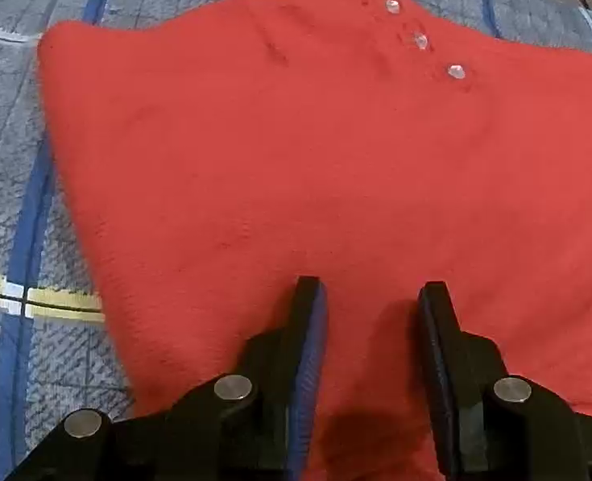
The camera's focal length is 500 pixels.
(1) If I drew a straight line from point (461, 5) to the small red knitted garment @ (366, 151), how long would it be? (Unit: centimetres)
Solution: 14.8
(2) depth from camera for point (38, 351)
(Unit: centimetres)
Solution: 11.2
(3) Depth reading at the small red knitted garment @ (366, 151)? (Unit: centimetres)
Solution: 15.8
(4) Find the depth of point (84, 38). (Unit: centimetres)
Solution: 14.1
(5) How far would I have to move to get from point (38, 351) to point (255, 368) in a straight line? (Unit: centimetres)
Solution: 6.0
